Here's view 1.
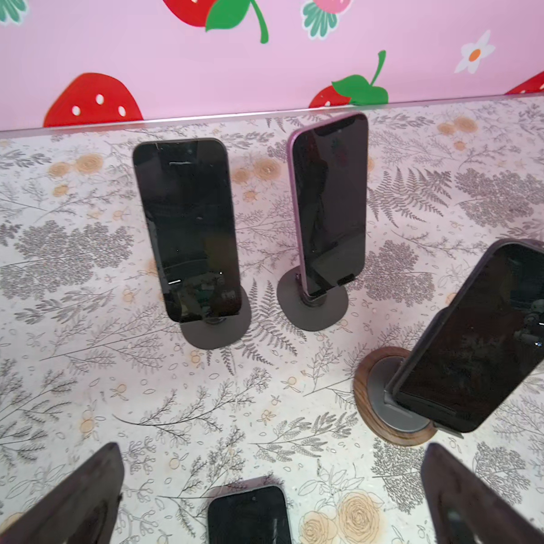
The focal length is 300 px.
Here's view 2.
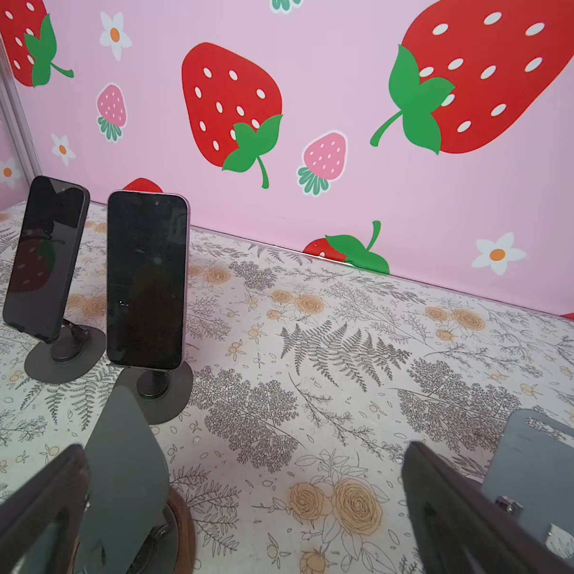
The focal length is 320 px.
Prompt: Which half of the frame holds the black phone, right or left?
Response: Left

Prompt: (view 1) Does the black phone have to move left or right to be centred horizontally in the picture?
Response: Right

